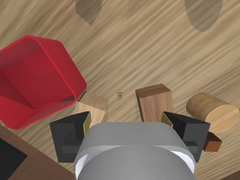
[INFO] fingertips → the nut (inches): 3.3
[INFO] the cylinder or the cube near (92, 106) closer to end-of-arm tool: cube
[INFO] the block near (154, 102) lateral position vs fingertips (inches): 2.0 right
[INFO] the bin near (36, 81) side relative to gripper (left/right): left
